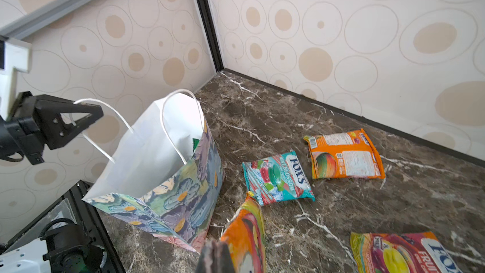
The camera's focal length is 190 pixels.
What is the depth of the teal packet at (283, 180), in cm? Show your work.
Physical size ≈ 14.3 cm
Opposite edges: (247, 189), (305, 175)
Size in pixels = √((305 - 247)² + (189 - 175)²) = 60 px
Depth = focal length · physical size / size in pixels = 190 · 14.3 / 60 = 45.3 cm
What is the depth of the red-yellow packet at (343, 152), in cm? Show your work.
Physical size ≈ 11.2 cm
Opposite edges: (341, 133), (346, 177)
Size in pixels = √((346 - 341)² + (177 - 133)²) = 44 px
Depth = focal length · physical size / size in pixels = 190 · 11.2 / 44 = 48.4 cm
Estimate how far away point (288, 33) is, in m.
0.588
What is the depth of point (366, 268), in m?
0.345
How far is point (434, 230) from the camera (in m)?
0.376
